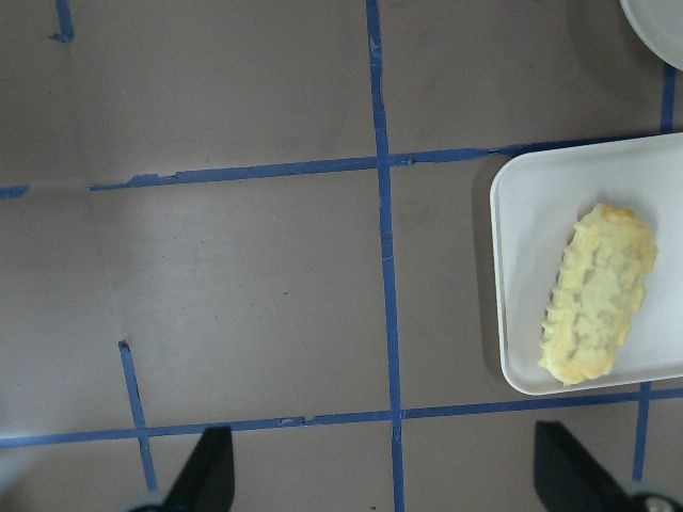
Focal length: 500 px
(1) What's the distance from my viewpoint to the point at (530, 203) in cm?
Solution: 42
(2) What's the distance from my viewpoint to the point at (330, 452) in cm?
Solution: 48
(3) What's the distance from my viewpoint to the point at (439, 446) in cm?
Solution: 48
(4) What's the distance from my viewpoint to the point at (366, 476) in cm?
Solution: 49
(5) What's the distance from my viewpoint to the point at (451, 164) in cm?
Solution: 42
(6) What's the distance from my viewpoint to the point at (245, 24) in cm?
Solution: 39
